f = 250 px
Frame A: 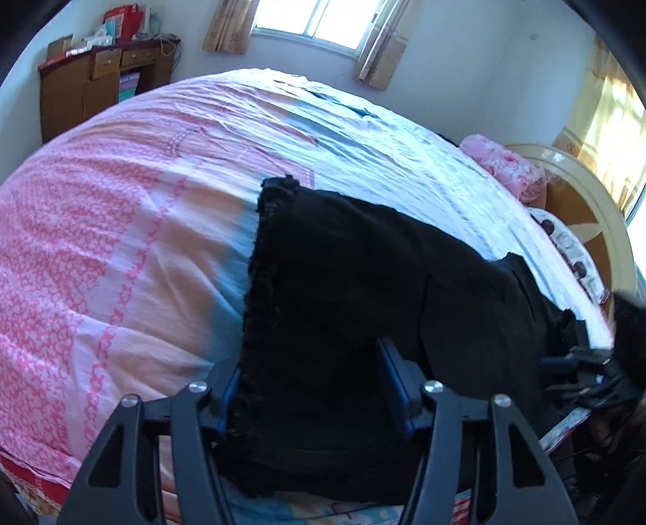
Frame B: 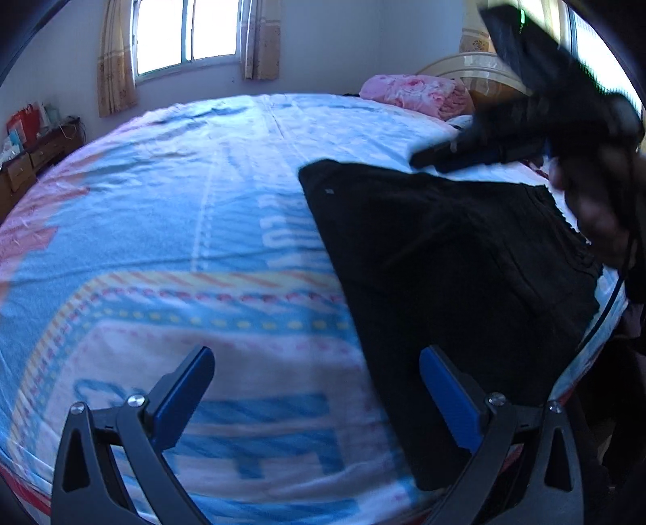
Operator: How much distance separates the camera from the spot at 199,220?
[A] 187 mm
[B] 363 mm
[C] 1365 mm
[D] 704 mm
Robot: A
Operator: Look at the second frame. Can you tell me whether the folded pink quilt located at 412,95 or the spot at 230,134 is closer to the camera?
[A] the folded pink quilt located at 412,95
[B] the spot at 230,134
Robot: B
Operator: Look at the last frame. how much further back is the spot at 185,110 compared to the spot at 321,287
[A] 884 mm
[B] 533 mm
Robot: B
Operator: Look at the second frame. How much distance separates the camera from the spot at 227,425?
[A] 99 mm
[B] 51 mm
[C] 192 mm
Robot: A
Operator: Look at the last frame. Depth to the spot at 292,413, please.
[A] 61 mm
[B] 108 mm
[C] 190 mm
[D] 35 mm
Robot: B
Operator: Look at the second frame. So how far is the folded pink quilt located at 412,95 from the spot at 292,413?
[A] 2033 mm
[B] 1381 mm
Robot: B
